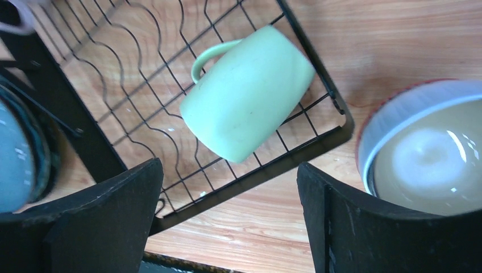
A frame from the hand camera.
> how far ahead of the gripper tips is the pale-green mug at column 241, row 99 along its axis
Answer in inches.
2.3 in
